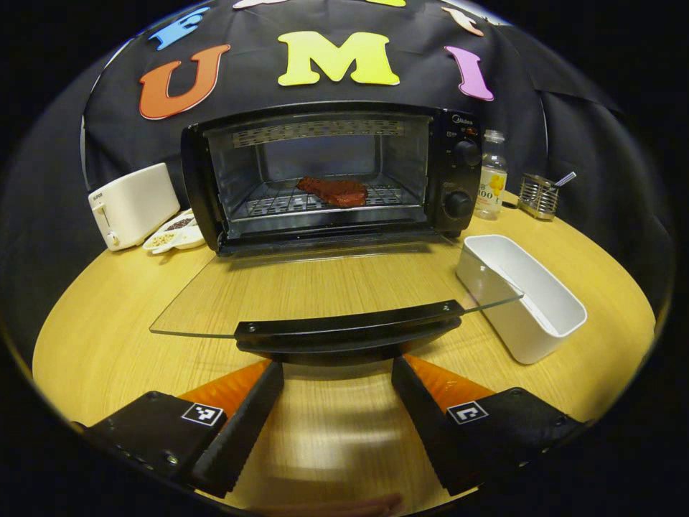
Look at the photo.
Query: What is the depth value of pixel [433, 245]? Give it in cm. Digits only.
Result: 29.4
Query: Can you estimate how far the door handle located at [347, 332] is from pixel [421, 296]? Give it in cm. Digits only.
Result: 12.5
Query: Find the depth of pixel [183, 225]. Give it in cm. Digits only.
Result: 35.2
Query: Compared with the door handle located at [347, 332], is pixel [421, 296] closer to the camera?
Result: no
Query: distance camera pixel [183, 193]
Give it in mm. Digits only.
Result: 489
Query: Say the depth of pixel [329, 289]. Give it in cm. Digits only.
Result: 22.6
